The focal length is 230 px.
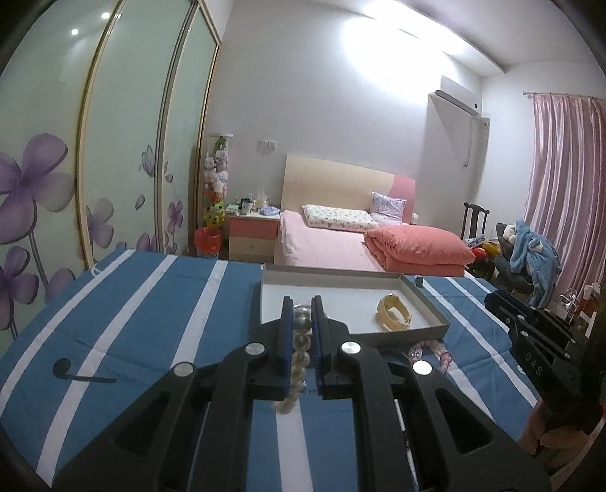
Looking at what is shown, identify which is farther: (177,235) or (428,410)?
(177,235)

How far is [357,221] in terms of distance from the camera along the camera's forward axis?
78.65 inches

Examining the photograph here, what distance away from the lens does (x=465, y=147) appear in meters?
2.359

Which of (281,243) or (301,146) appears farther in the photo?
(301,146)

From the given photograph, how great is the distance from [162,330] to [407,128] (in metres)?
2.803

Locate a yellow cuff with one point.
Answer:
(394,312)

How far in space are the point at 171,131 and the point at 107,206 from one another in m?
0.809

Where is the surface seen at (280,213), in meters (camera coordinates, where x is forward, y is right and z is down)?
(2.218, -0.216, -0.317)

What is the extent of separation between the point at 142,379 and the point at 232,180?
2.223 meters

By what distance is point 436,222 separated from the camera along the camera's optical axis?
2652 millimetres

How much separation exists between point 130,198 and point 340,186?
1.885 metres

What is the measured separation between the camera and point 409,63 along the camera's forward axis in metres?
1.911

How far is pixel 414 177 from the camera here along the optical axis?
2.420 metres

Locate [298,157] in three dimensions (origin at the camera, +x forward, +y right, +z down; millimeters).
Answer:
(2166, -39, -870)

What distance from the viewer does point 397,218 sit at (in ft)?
7.634

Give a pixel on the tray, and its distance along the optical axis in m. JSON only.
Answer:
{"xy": [357, 304], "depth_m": 0.439}

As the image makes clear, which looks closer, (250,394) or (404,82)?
(250,394)

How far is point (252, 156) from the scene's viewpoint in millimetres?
2144

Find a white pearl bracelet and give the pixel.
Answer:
[299, 352]

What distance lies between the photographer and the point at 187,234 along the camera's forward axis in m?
2.034
